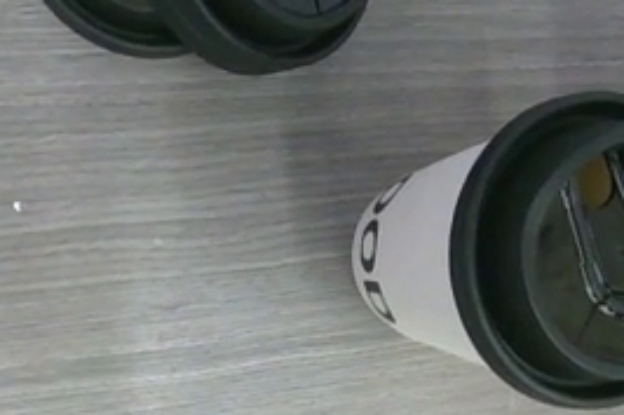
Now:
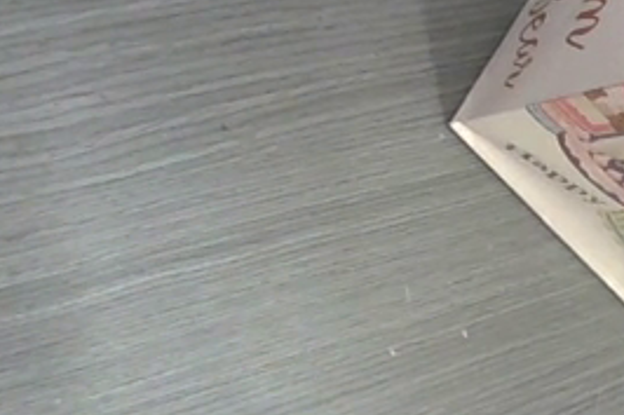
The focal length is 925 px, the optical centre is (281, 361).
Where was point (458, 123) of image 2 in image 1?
hidden
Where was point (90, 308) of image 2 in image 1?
[224, 378]
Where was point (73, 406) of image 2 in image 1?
out of view
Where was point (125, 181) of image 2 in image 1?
[271, 270]
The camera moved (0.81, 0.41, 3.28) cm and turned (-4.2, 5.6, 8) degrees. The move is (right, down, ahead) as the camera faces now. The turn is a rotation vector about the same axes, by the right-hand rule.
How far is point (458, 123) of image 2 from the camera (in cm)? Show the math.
In image 1: hidden, so can't triangulate
Depth ≈ 35.2 cm
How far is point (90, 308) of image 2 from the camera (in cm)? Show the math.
In image 1: (224, 378)
Lens distortion: small
Corrected for the turn = (224, 378) rotated by (4.2, -5.6, -8) degrees = (131, 324)
Shift in x = 131 - 90 = 41 px
Pixels from centre = 131 - 281 = -150 px
Depth = (focal length × move right - pixels from centre × move ahead) / shift = (925 × 0.81 - (-150) × 3.28) / 41 = (749.25 - (-492)) / 41 = 1241.25 / 41 = 30.3 cm
